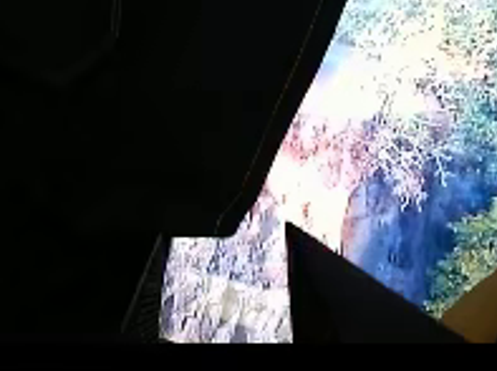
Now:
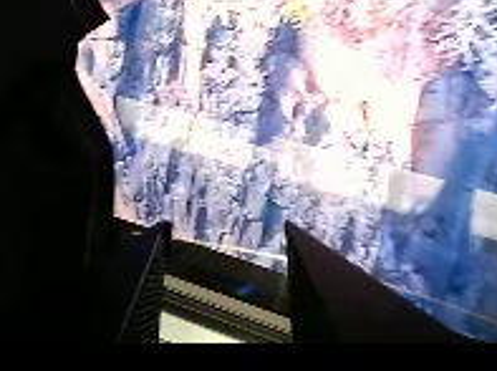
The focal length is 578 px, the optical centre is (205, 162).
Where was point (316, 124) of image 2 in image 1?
[268, 222]
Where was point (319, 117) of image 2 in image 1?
[270, 215]
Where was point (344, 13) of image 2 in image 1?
[293, 137]
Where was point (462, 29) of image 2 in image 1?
[379, 150]
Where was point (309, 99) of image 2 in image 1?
[262, 202]
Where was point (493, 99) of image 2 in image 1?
[402, 204]
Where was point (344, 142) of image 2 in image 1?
hidden
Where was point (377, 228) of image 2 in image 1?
hidden
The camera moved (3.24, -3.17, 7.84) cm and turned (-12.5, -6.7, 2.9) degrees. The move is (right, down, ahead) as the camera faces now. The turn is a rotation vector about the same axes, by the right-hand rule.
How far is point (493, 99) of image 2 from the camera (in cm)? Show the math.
Same point in image 1: (402, 204)
Lens distortion: small
Without the rotation = (402, 204) rotated by (12.5, 6.7, -2.9) degrees = (482, 64)
Disparity in y = 64 - 99 = -35 px
Pixels from centre = 64 - 162 = -98 px
Depth = (focal length · move down - pixels from centre · move ahead) / disparity = (578 · (-3.17) - (-98) · 7.84) / (-35) = (-1832.26 - (-768.32)) / (-35) = -1063.94 / (-35) = 30.4 cm
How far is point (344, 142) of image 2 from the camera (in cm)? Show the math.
Same point in image 1: hidden, so can't triangulate
Depth ≈ 33.6 cm
